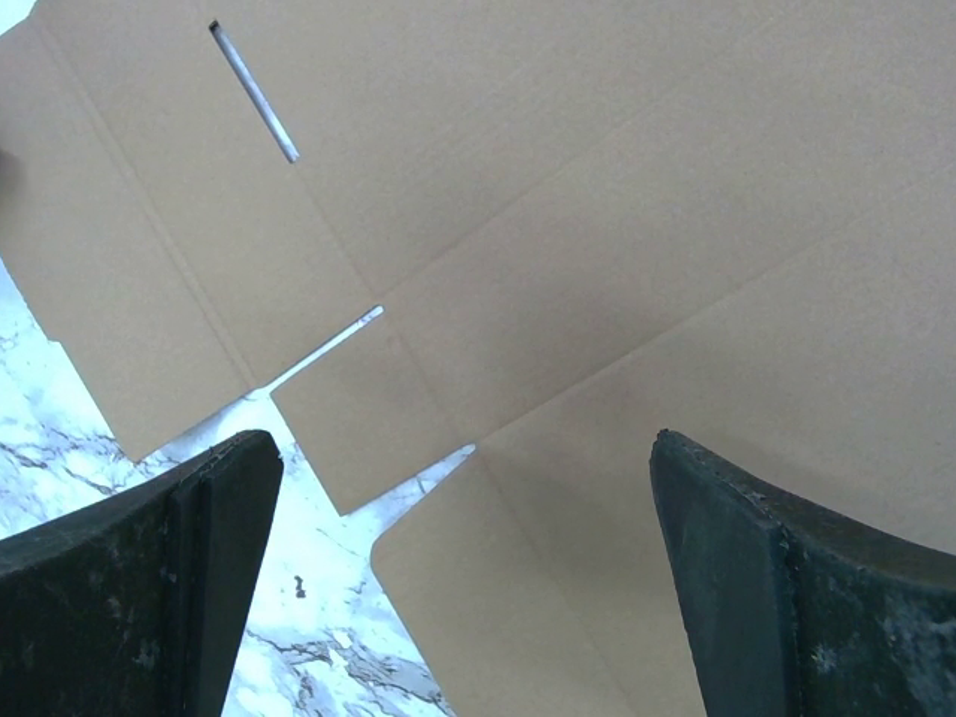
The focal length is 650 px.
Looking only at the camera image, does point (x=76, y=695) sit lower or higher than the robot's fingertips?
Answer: lower
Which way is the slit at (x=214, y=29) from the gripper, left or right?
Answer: left
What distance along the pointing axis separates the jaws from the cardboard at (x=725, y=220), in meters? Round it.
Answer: around 0.08 meters
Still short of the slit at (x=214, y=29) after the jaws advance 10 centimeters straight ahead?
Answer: yes
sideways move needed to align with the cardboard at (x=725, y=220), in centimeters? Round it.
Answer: right 8 centimeters
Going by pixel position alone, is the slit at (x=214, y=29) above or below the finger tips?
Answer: above
